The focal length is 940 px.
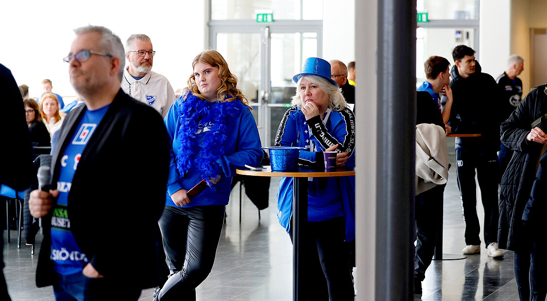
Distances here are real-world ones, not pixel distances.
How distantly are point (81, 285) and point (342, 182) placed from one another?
2144 millimetres

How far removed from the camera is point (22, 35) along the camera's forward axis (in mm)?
14113

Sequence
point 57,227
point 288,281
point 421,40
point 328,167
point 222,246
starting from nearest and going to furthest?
point 57,227 < point 328,167 < point 288,281 < point 222,246 < point 421,40

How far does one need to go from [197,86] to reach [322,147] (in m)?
0.68

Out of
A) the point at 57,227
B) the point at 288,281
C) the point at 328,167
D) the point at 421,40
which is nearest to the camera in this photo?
the point at 57,227

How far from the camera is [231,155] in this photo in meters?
4.48

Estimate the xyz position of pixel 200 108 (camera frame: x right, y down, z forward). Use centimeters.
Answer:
(-35, -20, 450)

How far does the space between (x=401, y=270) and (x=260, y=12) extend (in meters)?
14.6

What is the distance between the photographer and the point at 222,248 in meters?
8.41

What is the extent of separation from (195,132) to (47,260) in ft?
5.78

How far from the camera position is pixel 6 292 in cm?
267

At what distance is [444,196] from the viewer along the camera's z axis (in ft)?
42.8

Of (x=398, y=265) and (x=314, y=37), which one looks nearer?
(x=398, y=265)

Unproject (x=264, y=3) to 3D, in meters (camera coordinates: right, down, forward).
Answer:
(-0.16, -2.68, 17.25)

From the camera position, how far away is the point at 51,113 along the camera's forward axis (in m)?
8.91

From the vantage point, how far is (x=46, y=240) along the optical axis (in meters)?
2.81

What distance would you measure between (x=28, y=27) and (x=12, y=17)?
1.08 ft

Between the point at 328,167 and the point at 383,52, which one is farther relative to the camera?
the point at 328,167

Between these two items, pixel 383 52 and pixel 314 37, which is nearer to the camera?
pixel 383 52

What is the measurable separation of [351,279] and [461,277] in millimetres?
2365

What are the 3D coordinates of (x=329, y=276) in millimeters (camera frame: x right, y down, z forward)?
(282, 638, 4743)

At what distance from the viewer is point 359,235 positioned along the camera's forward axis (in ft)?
10.1

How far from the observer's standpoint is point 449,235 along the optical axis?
913 centimetres
